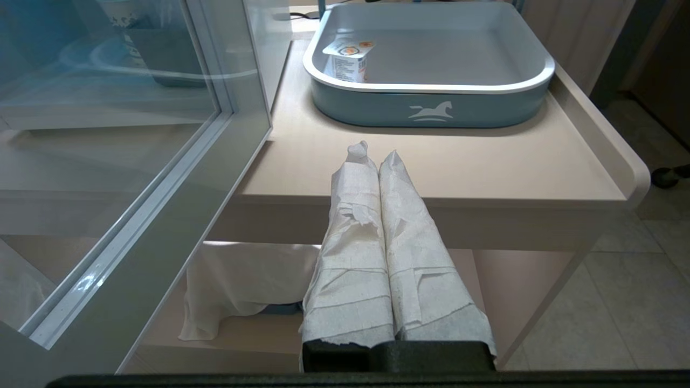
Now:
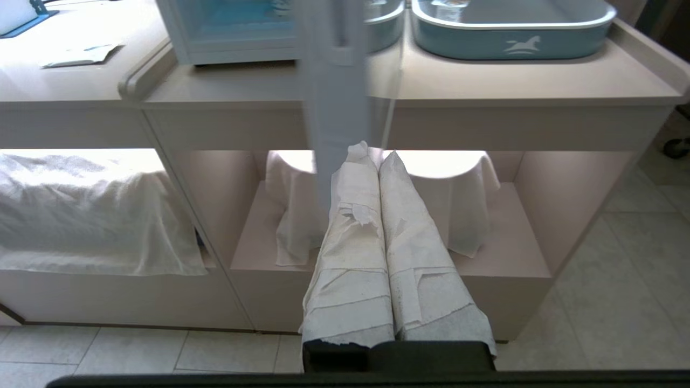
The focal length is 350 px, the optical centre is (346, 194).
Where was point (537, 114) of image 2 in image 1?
[438, 213]
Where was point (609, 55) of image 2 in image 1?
[546, 123]
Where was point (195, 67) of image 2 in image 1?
[27, 132]
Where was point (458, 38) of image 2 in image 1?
[350, 101]
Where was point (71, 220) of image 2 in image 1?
out of view
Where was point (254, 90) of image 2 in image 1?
[77, 172]
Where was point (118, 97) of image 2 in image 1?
out of view
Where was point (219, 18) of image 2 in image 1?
[61, 68]
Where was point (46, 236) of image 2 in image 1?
out of view
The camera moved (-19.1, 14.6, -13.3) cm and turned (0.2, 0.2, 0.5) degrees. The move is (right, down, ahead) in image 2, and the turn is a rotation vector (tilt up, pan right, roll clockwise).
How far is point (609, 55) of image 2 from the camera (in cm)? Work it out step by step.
In image 1: (546, 123)
Lens distortion: small
With the camera's turn undone = (546, 123) rotated by (-0.2, -0.2, -0.5) degrees = (544, 123)
Parallax in y = 123 - 55 = 68 px
Pixels from centre = 123 - 194 = -71 px
Depth = (focal length × move down - pixels from centre × move ahead) / parallax = (350 × 14.6 - (-71) × (-13.3)) / 68 = (5110 - 944.3) / 68 = 4165.7 / 68 = 61.3 cm
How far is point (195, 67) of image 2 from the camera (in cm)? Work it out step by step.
In image 1: (27, 132)
Lens distortion: small
With the camera's turn undone = (27, 132) rotated by (-0.2, -0.2, -0.5) degrees = (24, 136)
Parallax in x = 24 - 195 = -171 px
Pixels from centre = 24 - 346 = -322 px
Depth = (focal length × move right - pixels from centre × move ahead) / parallax = (350 × (-19.1) - (-322) × (-13.3)) / (-171) = (-6685 - 4282.6) / (-171) = -10967.6 / (-171) = 64.1 cm
